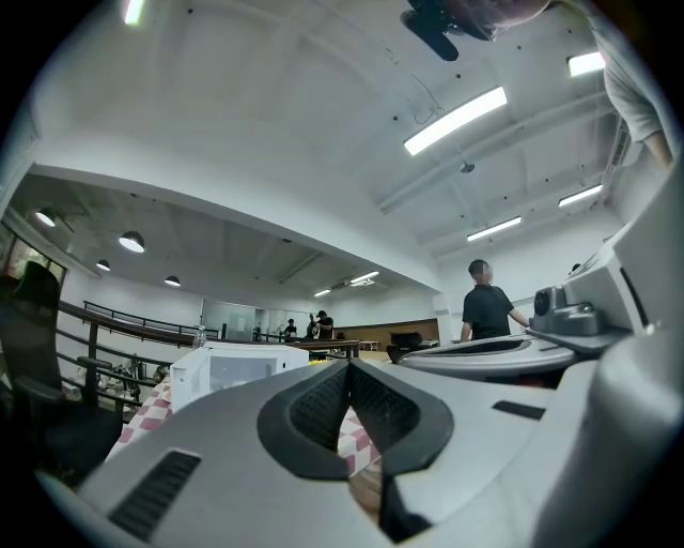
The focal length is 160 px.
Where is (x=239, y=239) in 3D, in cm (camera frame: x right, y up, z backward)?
(-246.7, 89.6, -344.1)

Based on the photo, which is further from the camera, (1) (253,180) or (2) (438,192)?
(2) (438,192)

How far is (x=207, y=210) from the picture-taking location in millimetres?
1249

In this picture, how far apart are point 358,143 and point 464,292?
14.710 feet

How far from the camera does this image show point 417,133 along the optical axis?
1.24 m

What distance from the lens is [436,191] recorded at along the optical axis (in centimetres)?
266.4

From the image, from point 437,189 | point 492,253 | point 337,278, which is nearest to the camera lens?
point 437,189

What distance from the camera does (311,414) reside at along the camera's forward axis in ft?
0.21

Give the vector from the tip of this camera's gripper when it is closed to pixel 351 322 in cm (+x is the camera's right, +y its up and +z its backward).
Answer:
(30.5, -171.6, -593.0)

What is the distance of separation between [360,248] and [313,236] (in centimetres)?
81.1

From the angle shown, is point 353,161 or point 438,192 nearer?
point 353,161

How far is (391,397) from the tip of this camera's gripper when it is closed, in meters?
0.05

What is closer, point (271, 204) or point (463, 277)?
point (271, 204)

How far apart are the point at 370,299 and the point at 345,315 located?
1.15 m

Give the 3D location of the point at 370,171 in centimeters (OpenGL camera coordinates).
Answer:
(47.4, 181.4, -248.8)

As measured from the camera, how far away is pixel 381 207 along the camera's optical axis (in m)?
3.04

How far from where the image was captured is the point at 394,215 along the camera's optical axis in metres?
3.37

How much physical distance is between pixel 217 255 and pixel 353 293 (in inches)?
188.02

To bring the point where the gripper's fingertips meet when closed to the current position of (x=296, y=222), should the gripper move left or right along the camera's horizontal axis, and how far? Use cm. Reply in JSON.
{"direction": "left", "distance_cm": 54.6}

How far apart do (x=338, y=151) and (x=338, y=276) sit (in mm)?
4205

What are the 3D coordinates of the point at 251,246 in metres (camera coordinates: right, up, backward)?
(-2.332, 0.764, -3.778)

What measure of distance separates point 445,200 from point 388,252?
66.72 inches

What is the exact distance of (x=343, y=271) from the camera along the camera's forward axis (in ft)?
18.10

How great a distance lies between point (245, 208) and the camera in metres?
1.41

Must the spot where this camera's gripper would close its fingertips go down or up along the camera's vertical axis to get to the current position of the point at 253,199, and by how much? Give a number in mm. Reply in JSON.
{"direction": "up", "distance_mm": 869}

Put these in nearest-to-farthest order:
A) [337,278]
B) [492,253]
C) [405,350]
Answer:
1. [405,350]
2. [492,253]
3. [337,278]

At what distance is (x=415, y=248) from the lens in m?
3.77
